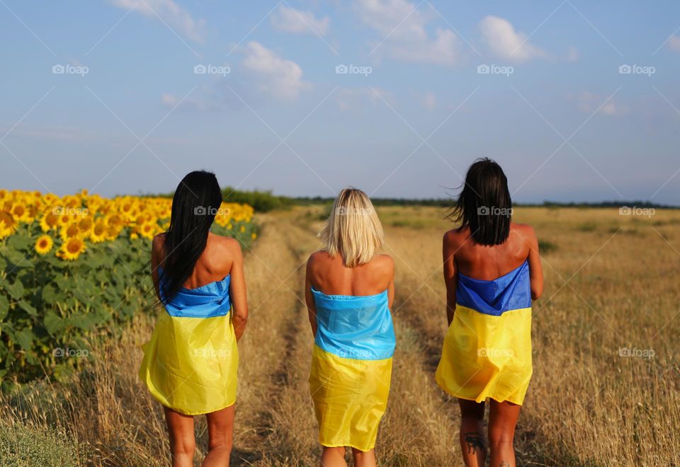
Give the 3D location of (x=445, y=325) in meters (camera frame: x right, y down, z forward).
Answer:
(1.64, 1.44, 9.42)

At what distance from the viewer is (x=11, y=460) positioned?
3.79m

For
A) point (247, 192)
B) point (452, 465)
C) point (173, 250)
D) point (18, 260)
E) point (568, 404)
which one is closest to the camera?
point (173, 250)

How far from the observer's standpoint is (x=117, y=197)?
1382cm

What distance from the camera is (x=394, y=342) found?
12.4ft

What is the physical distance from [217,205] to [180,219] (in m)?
0.24

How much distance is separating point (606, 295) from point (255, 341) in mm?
7744

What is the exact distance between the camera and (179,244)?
344 cm

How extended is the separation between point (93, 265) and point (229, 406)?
408cm

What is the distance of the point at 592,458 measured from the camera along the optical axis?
434 centimetres

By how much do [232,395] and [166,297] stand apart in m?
0.72

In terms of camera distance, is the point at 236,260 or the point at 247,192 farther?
the point at 247,192

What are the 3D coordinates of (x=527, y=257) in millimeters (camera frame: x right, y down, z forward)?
(1215, 154, 3934)

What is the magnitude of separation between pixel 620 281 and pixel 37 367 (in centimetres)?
1277

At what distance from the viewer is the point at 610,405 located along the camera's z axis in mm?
5207

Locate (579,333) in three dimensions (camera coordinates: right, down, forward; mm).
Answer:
(3168, 1324, 8016)

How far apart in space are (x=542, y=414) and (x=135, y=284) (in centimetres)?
602

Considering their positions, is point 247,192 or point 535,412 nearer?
point 535,412

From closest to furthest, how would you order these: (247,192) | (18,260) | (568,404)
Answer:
(568,404), (18,260), (247,192)

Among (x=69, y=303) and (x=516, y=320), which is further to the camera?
(x=69, y=303)

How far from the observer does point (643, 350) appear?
722cm

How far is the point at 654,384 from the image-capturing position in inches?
203

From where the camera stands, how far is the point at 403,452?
4.59 m
